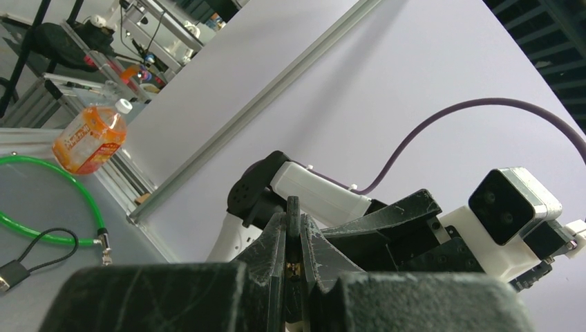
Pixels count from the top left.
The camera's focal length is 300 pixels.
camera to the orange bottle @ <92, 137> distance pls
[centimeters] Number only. 63.6
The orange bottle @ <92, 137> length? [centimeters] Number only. 20.3
